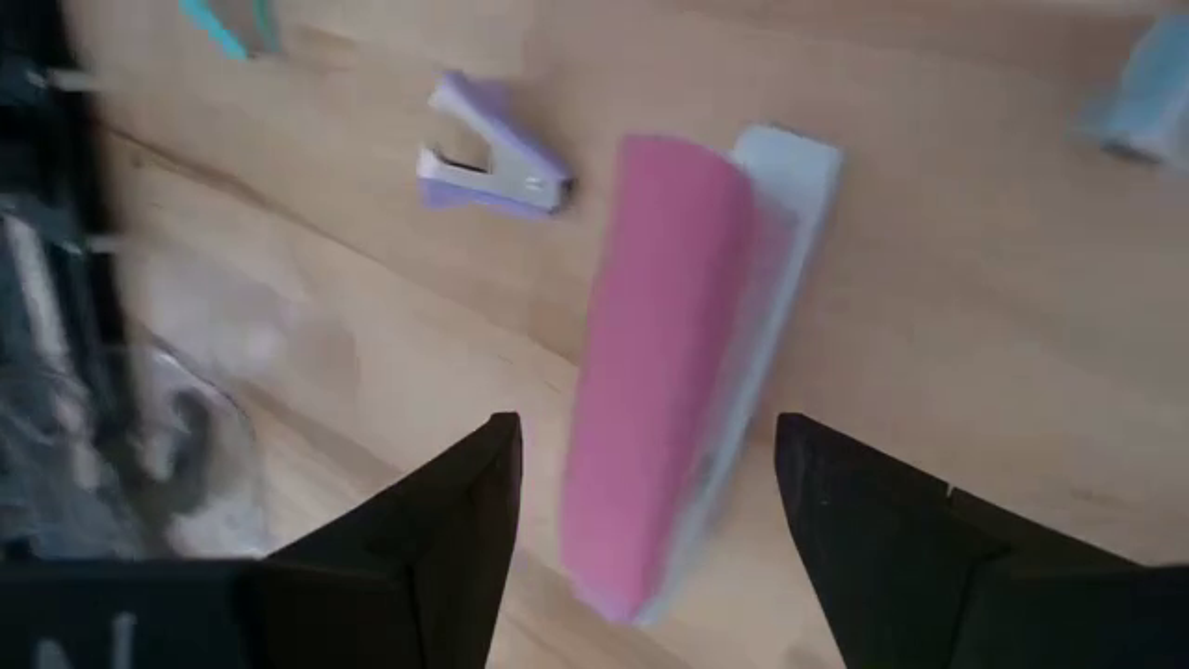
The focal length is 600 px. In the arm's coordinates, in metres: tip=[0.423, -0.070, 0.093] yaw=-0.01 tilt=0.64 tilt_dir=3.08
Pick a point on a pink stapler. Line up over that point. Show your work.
Pink stapler: pixel (671, 354)
Where the gripper would land: (821, 324)
Offset right in the picture ≈ -0.009 m
Offset up in the picture ≈ 0.010 m (measured parallel to the ground, though from here the point appears below the landing spot)
Picture right, in the arm's axes = (cos(yaw), sin(yaw)) = (cos(-0.01), sin(-0.01)) = (1.000, -0.010)
Picture up, in the arm's axes = (-sin(yaw), cos(yaw)) = (0.010, 1.000)
Move = offset right * picture right + offset up * picture up = -0.009 * (1.000, -0.010) + 0.010 * (0.010, 1.000) = (-0.009, 0.010) m
Goal = tip + move = (0.423, -0.070) + (-0.009, 0.010) = (0.414, -0.060) m
Distance to move = sqrt((-0.009)^2 + 0.010^2) = 0.013 m
Lined up already (within 0.02 m)? 0.013 < 0.02, so yes
